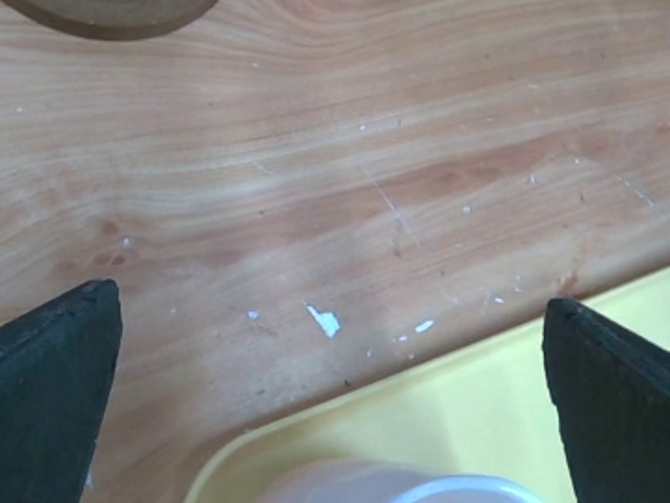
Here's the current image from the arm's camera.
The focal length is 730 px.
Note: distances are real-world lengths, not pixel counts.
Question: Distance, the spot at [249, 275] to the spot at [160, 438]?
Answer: 0.063 m.

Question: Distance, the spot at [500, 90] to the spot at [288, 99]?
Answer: 0.103 m.

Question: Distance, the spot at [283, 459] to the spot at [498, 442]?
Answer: 0.090 m.

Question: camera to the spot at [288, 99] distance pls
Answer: 0.281 m.

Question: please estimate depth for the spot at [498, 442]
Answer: 0.289 m.

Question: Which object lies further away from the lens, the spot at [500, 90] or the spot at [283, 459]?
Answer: The spot at [500, 90].

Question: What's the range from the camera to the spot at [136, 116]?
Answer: 0.256 m.

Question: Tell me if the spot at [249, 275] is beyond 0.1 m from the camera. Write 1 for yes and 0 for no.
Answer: 1

